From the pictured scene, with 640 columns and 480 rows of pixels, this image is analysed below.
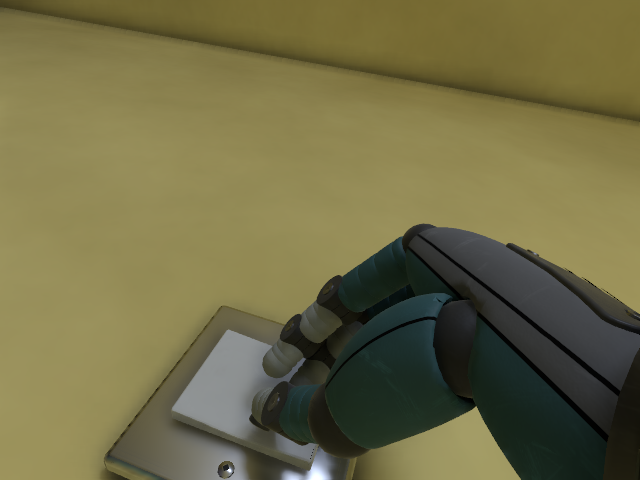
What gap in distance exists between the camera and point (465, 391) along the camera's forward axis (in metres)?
0.074

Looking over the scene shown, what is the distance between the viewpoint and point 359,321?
15.2 centimetres

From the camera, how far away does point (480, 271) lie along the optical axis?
0.081 m

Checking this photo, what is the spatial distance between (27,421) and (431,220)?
10.97 inches

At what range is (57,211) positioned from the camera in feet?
0.909

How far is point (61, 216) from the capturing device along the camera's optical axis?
0.273 m

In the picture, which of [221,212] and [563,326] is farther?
[221,212]

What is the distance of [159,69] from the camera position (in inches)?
24.71

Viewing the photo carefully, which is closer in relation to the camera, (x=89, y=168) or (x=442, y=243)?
(x=442, y=243)

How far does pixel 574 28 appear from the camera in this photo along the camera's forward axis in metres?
0.648

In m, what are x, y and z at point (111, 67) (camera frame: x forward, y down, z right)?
(0.607, -0.263, -0.318)

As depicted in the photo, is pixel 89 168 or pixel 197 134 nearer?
pixel 89 168

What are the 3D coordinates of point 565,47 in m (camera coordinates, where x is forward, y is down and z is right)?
(0.664, -0.321, 0.410)

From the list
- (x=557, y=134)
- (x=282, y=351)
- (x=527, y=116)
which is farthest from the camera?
(x=527, y=116)

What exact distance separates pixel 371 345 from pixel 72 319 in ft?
0.592

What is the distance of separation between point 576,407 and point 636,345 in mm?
13

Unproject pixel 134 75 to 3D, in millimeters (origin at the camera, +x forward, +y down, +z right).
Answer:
(584, -241, -272)

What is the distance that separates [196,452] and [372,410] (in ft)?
0.306

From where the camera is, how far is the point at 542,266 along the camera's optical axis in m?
0.077

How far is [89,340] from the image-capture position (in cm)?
19.1

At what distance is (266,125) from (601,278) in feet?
1.180

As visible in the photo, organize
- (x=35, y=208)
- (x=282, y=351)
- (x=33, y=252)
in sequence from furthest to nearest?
1. (x=35, y=208)
2. (x=33, y=252)
3. (x=282, y=351)

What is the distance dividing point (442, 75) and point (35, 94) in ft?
2.102
